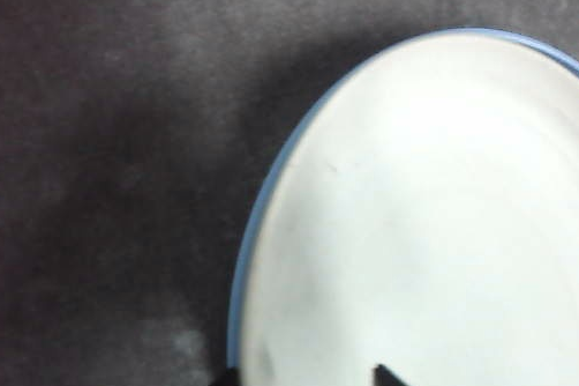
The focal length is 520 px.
Relative to the gripper, how far over to the left or right is the white plate near (459, 225) (cm)?
5.3 centimeters right or so.
How far from the camera would you say the white plate near (459, 225) is (cm)?
18.9 centimeters.
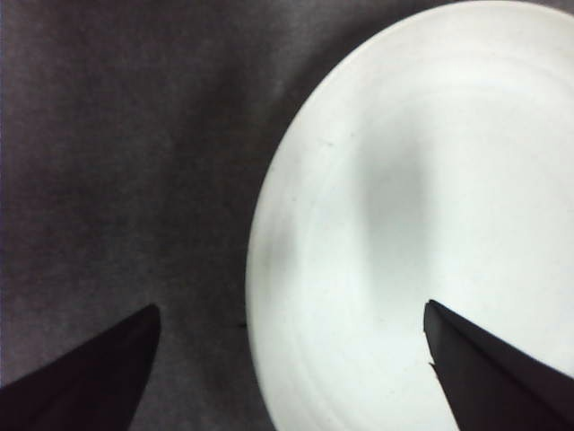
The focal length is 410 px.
Relative to the gripper, how far over to the left or right is the white plate near (419, 181) (cm)?
5.0 centimeters right or so.
How far from the camera would you say the white plate near (419, 181) is (cm)?
16.6 centimeters.
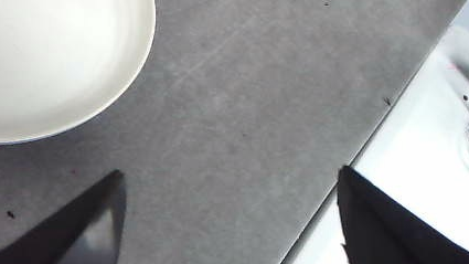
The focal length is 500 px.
Relative to the gripper, how far over to the left or right is the white plate near (16, 12) (cm)?
14.0 centimeters left or so.
How far from the camera would you say the white plate near (16, 12) is (cm)?
32.2 centimeters.
